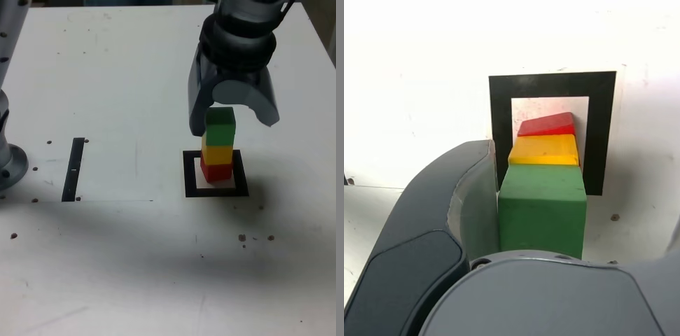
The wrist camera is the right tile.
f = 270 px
Prompt: Tell me the distance from the viewpoint to the yellow cube at 545,149. [centimetres]
Response: 17.6 centimeters

Prompt: Is the spot at 603,27 at a shallower depth than the spot at 377,285? Answer yes or no.
Response: no

Prompt: What's the extra depth of the spot at 456,115 beyond the spot at 653,38, in centimetres?
Response: 4.4 centimeters

Prompt: Check whether the distance from the camera to the spot at 585,23 exceeds 8 centimeters. Answer yes or no.
Response: yes

